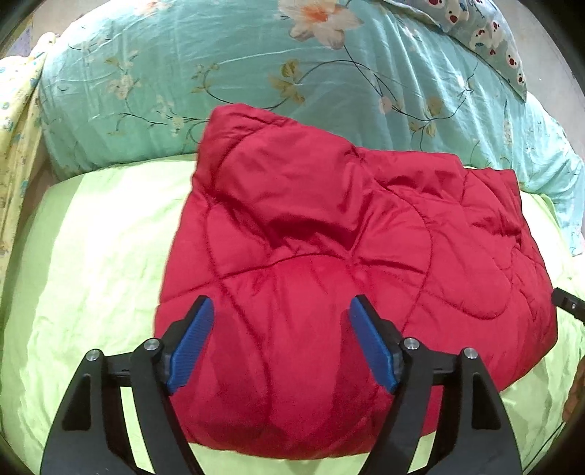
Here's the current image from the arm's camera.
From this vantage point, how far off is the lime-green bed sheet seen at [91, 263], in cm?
Depth: 22.1 centimeters.
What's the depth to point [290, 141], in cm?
16.8 centimeters.
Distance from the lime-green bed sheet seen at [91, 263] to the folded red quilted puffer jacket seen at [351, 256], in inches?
About 12.3 inches.
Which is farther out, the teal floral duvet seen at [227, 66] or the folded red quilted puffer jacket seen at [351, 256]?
The farther one is the teal floral duvet.
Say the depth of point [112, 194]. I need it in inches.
About 11.3 inches from the camera.
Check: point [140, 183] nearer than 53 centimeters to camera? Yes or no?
Yes
